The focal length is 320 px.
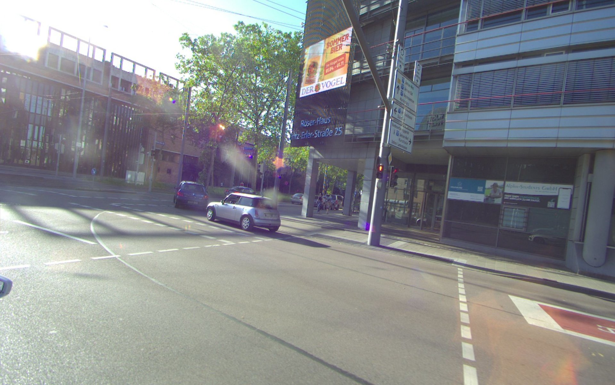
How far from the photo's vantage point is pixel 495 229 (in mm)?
14354

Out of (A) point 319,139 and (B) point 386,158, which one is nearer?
(B) point 386,158

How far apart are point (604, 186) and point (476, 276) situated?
245 inches

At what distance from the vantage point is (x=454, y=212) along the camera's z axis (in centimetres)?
1551

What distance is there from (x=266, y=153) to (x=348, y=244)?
53111 millimetres

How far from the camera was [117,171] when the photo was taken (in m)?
52.9

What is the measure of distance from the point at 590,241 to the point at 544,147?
3530 mm

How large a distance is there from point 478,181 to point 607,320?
377 inches

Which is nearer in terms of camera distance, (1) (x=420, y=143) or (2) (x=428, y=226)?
(1) (x=420, y=143)

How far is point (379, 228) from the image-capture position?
12.9m

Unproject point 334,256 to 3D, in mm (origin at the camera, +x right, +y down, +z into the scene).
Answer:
(742, 1559, 9235)

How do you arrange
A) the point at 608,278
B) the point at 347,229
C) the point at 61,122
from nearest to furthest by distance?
the point at 608,278
the point at 347,229
the point at 61,122

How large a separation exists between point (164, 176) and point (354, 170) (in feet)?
158

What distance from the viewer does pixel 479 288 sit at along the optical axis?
753cm

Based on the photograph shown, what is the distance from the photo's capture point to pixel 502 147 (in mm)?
12463

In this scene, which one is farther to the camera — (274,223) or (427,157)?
(427,157)

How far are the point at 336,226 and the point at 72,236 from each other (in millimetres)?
13030

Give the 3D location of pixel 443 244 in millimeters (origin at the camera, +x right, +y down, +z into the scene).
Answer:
(6412, 1995, 15061)

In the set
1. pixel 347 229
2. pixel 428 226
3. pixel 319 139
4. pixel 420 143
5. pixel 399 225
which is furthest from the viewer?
pixel 428 226

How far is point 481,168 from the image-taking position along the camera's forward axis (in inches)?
584

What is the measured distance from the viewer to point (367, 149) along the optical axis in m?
17.9

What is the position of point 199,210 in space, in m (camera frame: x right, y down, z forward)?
(-6.35, 0.50, 18.40)

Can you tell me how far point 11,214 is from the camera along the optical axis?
28.9 feet
